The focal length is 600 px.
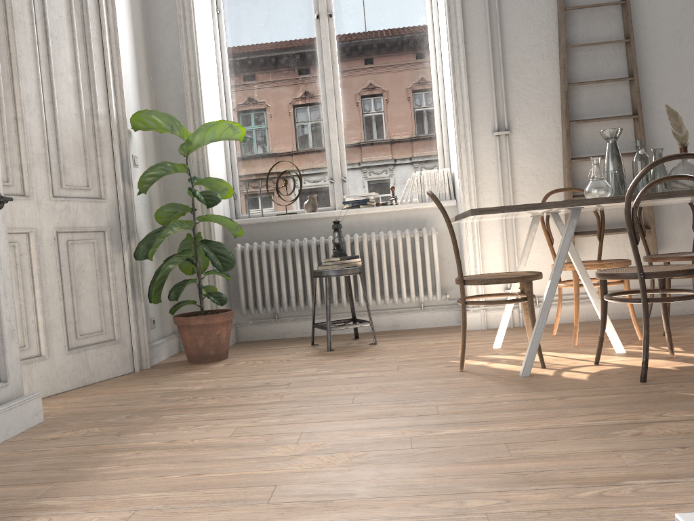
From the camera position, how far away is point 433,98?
4.74 m

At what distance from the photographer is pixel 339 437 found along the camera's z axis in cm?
211

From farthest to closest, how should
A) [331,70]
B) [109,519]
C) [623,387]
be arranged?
1. [331,70]
2. [623,387]
3. [109,519]

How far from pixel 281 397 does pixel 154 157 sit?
235 cm

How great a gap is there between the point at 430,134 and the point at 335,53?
99 cm

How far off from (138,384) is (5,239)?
1103 millimetres

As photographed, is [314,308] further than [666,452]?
Yes

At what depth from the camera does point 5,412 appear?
2.45m

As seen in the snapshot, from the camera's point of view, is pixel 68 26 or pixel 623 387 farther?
pixel 68 26

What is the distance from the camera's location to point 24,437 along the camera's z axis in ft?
8.07

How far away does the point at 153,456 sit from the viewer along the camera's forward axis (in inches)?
81.7

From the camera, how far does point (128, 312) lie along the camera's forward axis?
3724 millimetres

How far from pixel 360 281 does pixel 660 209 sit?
2.13 meters

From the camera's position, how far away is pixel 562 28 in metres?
4.05

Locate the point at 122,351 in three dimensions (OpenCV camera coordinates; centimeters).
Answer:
(-137, 52, 366)

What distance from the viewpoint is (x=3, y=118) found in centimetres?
310

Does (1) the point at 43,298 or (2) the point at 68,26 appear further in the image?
(2) the point at 68,26

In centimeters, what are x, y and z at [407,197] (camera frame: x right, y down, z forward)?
(46, -52, 454)

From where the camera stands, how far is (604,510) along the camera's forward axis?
1400 mm

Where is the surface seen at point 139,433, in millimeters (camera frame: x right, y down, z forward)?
(-814, 661, 2364)

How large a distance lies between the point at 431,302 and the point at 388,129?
1404 mm

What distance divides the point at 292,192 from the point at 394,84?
3.88 feet

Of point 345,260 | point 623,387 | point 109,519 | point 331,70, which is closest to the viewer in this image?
point 109,519
